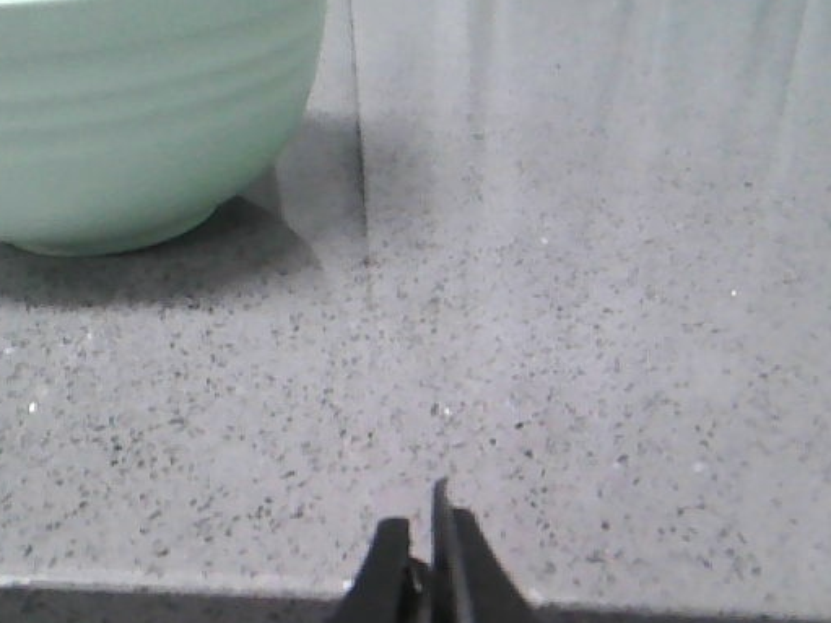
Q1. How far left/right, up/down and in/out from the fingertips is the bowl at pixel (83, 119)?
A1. Left 0.095 m, then up 0.054 m, then forward 0.133 m

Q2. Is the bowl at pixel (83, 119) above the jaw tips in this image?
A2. Yes

